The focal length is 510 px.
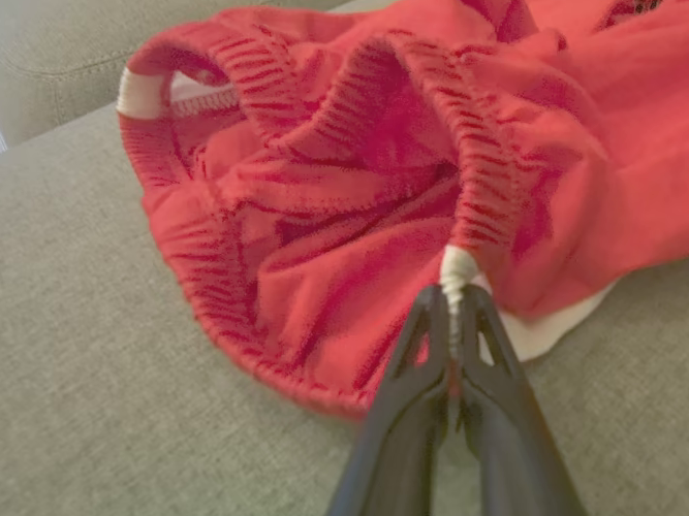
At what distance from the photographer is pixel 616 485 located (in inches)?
3.79

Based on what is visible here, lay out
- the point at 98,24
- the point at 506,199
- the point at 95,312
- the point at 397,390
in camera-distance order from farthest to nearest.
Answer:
the point at 98,24, the point at 95,312, the point at 506,199, the point at 397,390

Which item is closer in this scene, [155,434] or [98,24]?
[155,434]

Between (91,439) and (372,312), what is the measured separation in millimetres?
72

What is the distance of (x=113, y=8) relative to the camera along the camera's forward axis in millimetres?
427

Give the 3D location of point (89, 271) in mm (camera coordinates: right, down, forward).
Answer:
(-76, 4, 172)

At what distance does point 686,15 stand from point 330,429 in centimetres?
15.9

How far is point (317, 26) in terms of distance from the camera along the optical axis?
0.607ft

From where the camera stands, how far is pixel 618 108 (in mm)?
138

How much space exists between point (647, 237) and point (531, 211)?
31mm

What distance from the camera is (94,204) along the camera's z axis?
20.0cm

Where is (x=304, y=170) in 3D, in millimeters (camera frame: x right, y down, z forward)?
(-10, -22, 133)

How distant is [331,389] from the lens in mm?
113

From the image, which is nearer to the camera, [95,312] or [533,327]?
[533,327]

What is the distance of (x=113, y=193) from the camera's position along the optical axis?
202 millimetres

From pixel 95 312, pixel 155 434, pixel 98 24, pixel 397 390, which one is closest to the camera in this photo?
pixel 397 390

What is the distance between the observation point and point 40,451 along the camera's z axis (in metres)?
0.132

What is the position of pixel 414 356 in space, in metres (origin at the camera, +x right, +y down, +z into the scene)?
(0.012, 0.017, 0.084)

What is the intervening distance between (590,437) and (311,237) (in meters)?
0.082

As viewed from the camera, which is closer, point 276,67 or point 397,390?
point 397,390

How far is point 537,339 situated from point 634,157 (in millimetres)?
58

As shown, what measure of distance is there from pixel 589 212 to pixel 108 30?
16.41 inches

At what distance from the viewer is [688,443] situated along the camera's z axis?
0.098 meters
